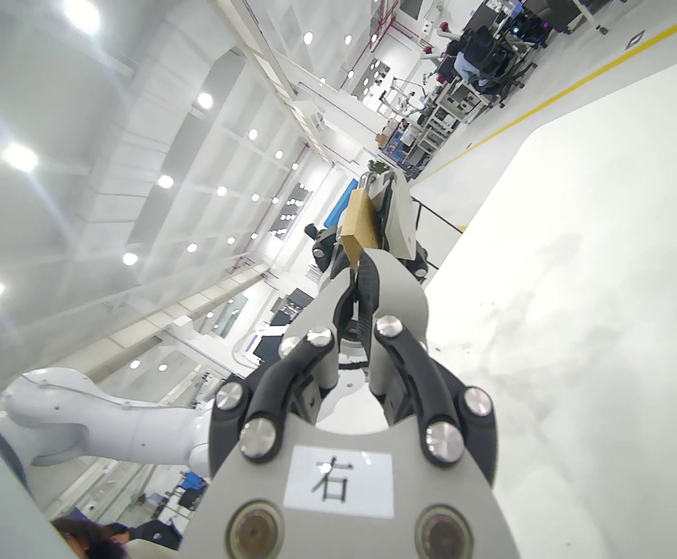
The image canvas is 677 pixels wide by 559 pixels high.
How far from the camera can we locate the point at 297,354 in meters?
0.08

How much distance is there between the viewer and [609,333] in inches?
7.01

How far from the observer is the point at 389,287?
0.324 ft

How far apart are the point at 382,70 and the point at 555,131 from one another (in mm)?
6987

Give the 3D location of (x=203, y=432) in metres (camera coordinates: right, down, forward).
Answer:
(-0.212, 0.253, 0.370)

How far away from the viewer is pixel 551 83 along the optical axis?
237.1 cm

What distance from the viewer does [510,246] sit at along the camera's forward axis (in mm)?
355

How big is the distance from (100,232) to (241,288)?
10.666 feet

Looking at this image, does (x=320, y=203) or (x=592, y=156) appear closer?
(x=592, y=156)

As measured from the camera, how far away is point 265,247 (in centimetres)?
624.6

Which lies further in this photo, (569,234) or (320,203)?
(320,203)

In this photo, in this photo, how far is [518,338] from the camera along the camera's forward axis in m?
0.26

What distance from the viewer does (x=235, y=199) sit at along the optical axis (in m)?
5.14

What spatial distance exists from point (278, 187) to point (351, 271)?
6.66 metres

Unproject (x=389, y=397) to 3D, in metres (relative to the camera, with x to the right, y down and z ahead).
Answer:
(0.016, 0.046, 0.088)

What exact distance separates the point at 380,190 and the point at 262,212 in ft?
21.51

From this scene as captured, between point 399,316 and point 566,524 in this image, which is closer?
point 399,316

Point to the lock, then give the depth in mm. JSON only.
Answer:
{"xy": [357, 225], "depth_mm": 136}
